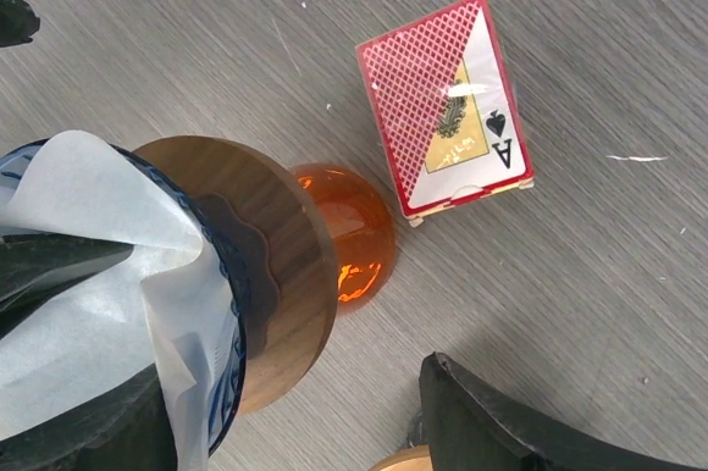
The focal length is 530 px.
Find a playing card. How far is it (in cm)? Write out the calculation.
Location: (436, 82)
Endpoints: (379, 127), (510, 89)
Span in the image = sqrt((510 - 379)**2 + (127 - 89)**2) = 136 px
Physical span ~ 6.5 cm
Depth = focal length * physical span / span in the image = 530 * 6.5 / 136 = 25.3 cm
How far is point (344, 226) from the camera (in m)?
0.254
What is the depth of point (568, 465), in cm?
7.0
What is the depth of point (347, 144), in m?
0.298
